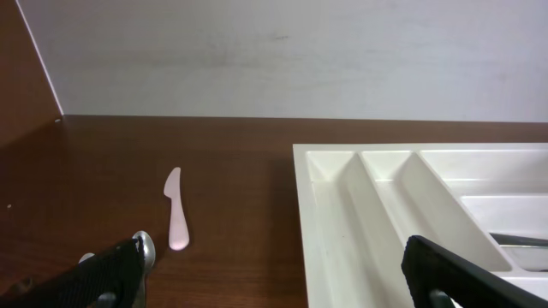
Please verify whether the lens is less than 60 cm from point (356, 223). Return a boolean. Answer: True
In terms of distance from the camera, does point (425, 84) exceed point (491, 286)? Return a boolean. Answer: True
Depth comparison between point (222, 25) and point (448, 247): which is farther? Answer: Point (222, 25)
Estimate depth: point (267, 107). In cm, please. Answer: Approximately 61.2 cm
